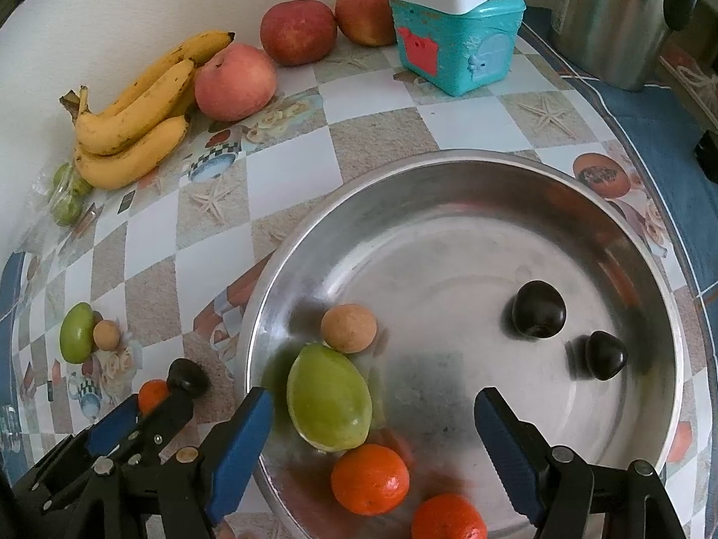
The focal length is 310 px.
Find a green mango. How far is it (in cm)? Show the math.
Location: (330, 405)
Endpoints: (287, 407), (368, 387)
Size in pixels = √((368 - 287)² + (407 - 387)²) = 83 px
Real size ≈ 3.7 cm
Depth = focal length × real size / size in pixels = 310 × 3.7 / 83 = 13.8 cm
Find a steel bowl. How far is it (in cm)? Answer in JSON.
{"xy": [475, 189], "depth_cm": 15.2}
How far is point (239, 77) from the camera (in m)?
0.171
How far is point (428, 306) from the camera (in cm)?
16.1
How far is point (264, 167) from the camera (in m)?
0.197
